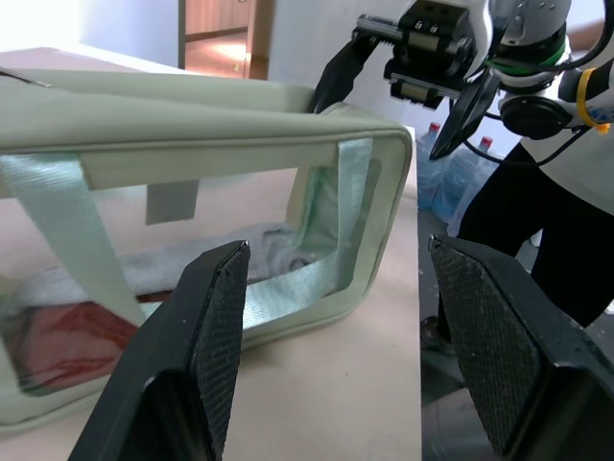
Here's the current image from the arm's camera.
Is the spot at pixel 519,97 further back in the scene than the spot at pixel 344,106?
yes
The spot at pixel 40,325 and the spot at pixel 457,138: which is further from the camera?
the spot at pixel 457,138
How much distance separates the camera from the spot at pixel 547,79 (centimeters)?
36.2 cm
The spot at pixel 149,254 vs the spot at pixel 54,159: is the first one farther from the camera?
yes
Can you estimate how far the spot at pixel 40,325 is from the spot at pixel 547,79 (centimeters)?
45.1 cm
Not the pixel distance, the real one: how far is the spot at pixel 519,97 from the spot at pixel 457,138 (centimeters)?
20.4 cm
